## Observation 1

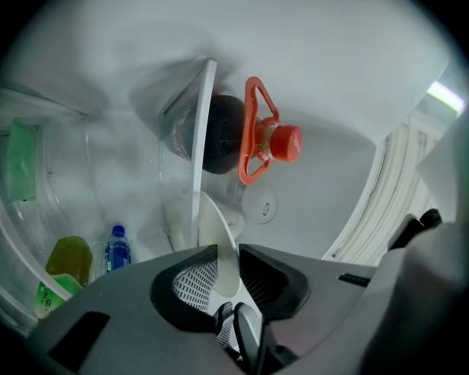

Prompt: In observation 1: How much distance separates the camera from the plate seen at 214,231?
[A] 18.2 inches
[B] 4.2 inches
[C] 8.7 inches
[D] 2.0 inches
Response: B

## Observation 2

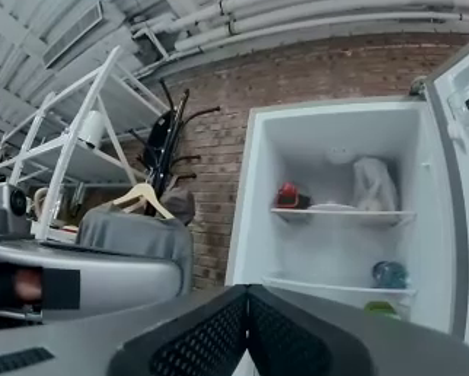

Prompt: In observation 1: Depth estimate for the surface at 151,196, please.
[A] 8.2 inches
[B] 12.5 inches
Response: B

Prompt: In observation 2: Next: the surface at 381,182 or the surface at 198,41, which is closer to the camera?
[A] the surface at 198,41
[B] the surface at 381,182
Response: B

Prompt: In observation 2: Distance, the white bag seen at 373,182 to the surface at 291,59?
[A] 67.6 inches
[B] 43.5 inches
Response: B

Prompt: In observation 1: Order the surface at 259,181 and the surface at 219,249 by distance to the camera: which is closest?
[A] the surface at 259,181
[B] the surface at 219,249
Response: B

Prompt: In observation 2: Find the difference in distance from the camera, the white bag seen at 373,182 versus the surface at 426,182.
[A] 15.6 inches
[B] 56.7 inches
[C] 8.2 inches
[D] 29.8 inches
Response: C

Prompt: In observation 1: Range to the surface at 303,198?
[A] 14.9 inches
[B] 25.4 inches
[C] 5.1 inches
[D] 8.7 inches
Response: D

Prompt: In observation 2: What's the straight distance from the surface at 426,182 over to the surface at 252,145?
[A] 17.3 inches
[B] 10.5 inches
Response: A

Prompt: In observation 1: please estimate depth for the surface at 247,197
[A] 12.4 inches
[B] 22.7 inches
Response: A

